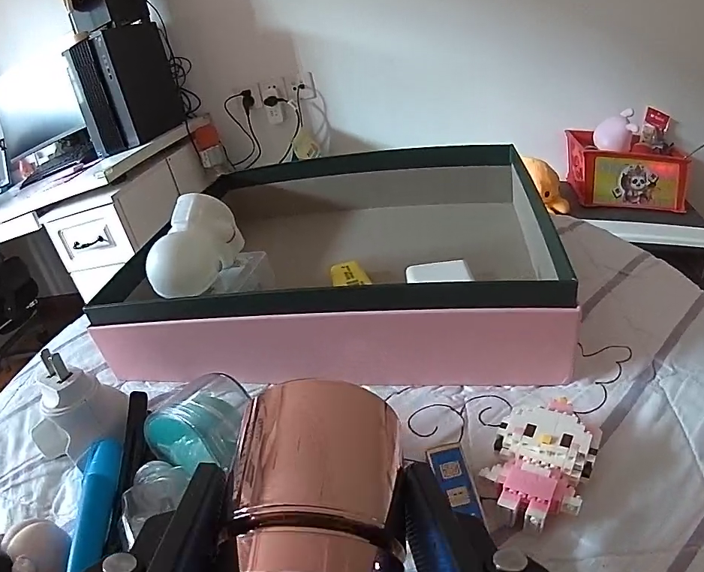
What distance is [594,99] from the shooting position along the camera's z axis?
1.11 metres

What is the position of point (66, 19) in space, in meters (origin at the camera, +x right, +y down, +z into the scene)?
(-0.979, -1.030, 1.242)

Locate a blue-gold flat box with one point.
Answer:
(455, 486)

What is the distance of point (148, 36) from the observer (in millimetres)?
1130

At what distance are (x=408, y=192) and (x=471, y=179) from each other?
5.8 centimetres

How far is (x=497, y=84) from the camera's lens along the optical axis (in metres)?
1.17

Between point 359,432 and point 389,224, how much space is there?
301 mm

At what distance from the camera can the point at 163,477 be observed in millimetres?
164

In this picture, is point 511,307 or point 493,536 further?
point 511,307

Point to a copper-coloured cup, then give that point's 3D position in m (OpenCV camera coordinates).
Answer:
[312,493], at (-0.008, 0.043, 0.089)

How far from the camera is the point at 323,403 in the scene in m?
0.11

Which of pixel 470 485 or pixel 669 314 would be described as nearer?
pixel 470 485

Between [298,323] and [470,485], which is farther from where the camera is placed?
[298,323]

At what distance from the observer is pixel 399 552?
92 mm

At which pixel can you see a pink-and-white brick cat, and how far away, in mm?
[541, 471], 150 mm

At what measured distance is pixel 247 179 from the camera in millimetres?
431

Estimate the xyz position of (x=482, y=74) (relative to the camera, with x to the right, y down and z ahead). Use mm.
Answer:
(369, -598, 1164)

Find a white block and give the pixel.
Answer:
(440,273)

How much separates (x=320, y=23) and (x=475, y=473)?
1308mm

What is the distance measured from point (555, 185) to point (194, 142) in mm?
1008

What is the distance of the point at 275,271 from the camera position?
1.140 ft

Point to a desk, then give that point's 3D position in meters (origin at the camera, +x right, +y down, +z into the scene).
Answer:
(34, 208), at (-0.851, -0.249, 1.043)
